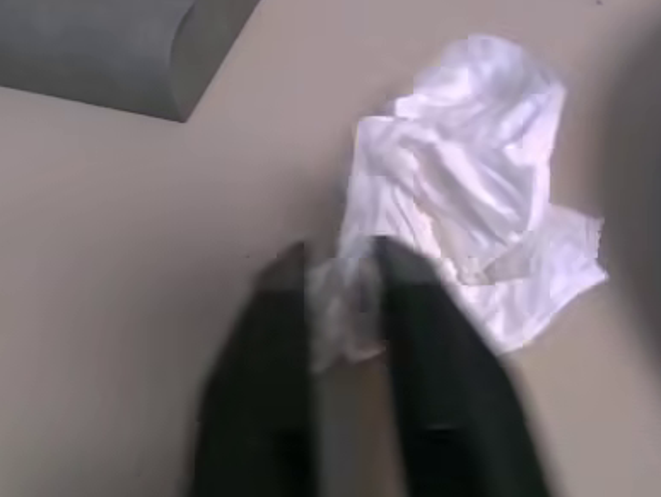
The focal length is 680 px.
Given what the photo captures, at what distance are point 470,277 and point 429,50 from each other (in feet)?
0.293

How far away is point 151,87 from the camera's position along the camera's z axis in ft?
0.566

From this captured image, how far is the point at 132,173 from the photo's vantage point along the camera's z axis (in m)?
0.169

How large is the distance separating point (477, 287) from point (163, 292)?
0.068 m

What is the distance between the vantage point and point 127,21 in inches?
6.62

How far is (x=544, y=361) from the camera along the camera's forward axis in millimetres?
137

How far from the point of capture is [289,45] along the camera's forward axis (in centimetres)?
19.4

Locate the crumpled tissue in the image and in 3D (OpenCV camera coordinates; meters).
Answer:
(465, 207), at (0.024, -0.008, 0.123)

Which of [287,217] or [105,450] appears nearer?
[105,450]

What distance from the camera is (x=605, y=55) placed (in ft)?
0.617

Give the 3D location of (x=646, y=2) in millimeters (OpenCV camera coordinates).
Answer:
(94, -73, 201)

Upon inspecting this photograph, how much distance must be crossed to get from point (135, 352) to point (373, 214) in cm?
5.9

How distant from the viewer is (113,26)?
0.170 m

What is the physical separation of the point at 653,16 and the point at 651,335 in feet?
0.348

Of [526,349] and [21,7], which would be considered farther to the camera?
[21,7]

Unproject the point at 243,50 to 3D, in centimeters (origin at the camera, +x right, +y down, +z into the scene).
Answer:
(-2.5, -5.8, 19.3)

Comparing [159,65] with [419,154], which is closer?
[419,154]

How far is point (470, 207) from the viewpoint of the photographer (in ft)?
0.403
